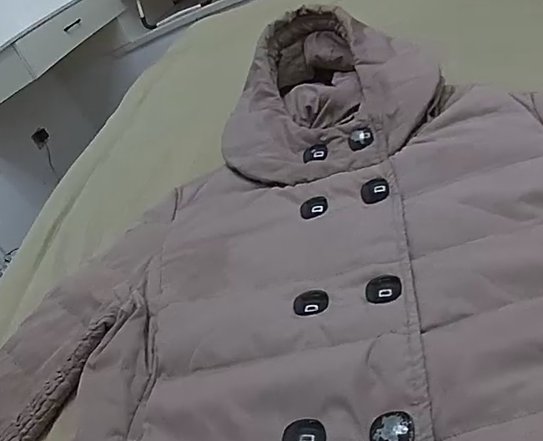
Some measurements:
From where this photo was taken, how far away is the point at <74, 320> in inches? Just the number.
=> 16.7
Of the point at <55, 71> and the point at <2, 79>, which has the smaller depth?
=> point at <2, 79>
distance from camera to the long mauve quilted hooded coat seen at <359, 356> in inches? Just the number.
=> 10.7
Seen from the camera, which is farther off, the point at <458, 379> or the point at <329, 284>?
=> point at <329, 284>
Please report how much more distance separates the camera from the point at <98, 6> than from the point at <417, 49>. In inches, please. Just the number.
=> 58.3
